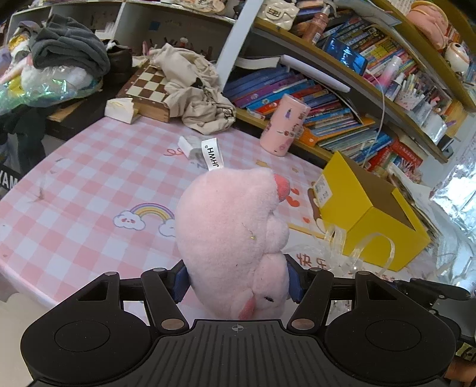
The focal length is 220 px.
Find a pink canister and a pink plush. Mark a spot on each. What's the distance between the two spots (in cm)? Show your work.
Pink canister: pixel (286, 121), depth: about 53.8 cm
Pink plush: pixel (232, 239), depth: about 11.1 cm
Offset across the image: about 26.7 cm
Depth offset = 53.8 - 11.1 = 42.7 cm
Straight-line distance = sqrt(offset across the image^2 + depth offset^2) = sqrt(26.7^2 + 42.7^2) = 50.4 cm
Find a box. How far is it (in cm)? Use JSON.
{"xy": [356, 200], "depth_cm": 36.0}
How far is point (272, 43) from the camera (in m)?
0.67
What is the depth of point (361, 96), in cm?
67.5
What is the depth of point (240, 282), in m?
0.11
